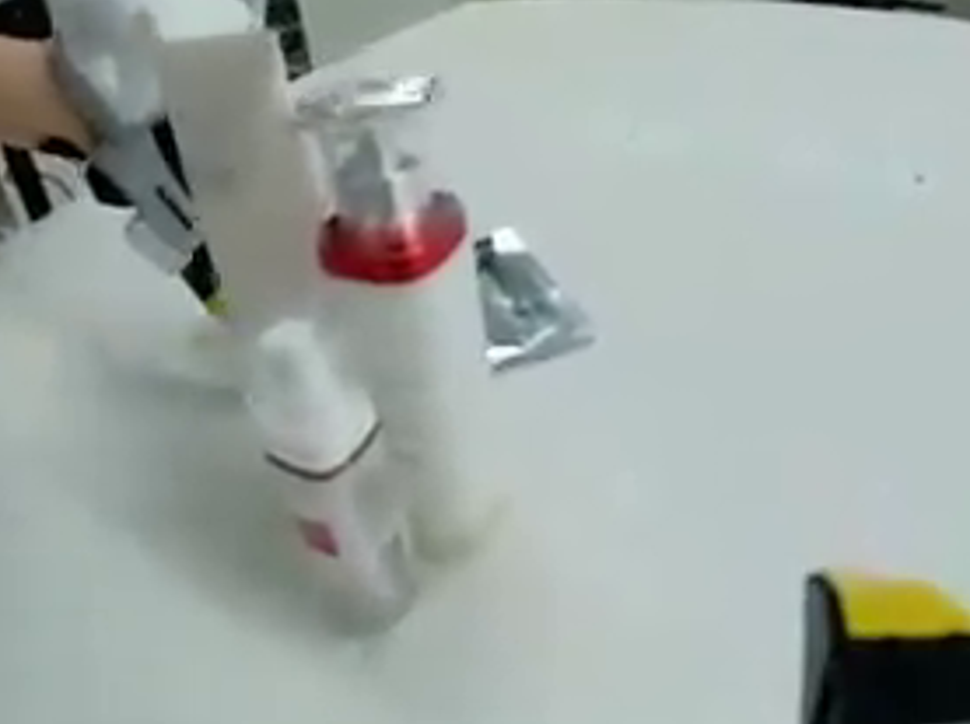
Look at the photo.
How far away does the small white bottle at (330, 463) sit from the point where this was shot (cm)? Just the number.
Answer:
19.5
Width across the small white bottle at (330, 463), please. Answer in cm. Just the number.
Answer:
3.2
